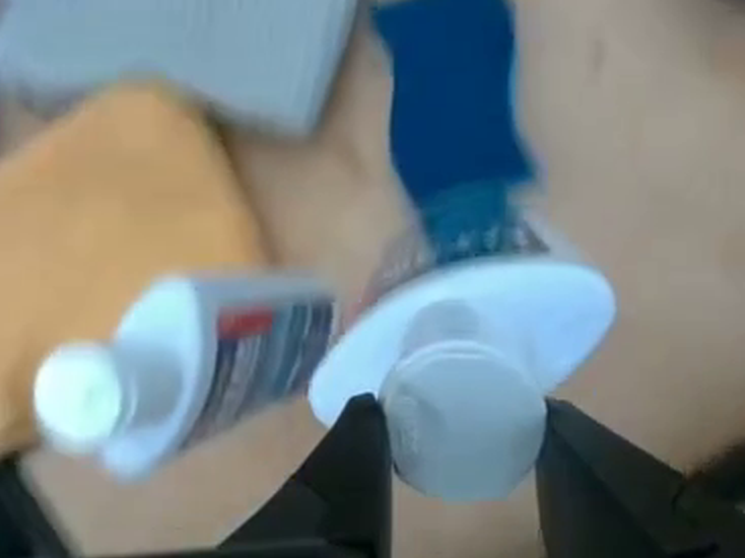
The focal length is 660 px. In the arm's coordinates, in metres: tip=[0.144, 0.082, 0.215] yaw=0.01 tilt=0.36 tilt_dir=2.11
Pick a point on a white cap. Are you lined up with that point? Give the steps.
White cap: pixel (461, 398)
Where the gripper would land: (476, 425)
Gap right in the picture ≈ -0.001 m
Gap up in the picture ≈ 0.006 m
Picture right, in the arm's axes = (cos(yaw), sin(yaw)) = (cos(0.01), sin(0.01)) = (1.000, 0.010)
Picture up, in the arm's axes = (-sin(yaw), cos(yaw)) = (-0.010, 1.000)
Move = gap right × picture right + gap up × picture up = -0.001 × (1.000, 0.010) + 0.006 × (-0.010, 1.000) = (-0.001, 0.006) m
Goal = tip + move = (0.144, 0.082) + (-0.001, 0.006) = (0.143, 0.088) m
Length of the move = √((-0.001)² + 0.006²) = 0.006 m
Lined up (within 0.02 m)? 0.006 < 0.02, so yes
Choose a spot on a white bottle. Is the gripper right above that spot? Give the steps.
White bottle: pixel (214, 352)
Where the gripper would land: (476, 425)
Gap right in the picture ≈ -0.091 m
Gap up in the picture ≈ 0.001 m
Picture right, in the arm's axes = (cos(yaw), sin(yaw)) = (cos(0.01), sin(0.01)) = (1.000, 0.010)
Picture up, in the arm's axes = (-sin(yaw), cos(yaw)) = (-0.010, 1.000)
Move = gap right × picture right + gap up × picture up = -0.091 × (1.000, 0.010) + 0.001 × (-0.010, 1.000) = (-0.091, 0.000) m
Goal = tip + move = (0.144, 0.082) + (-0.091, 0.000) = (0.053, 0.082) m
Length of the move = √((-0.091)² + 0.000²) = 0.091 m
Lined up (within 0.02 m)? 0.091 ≥ 0.02, so no
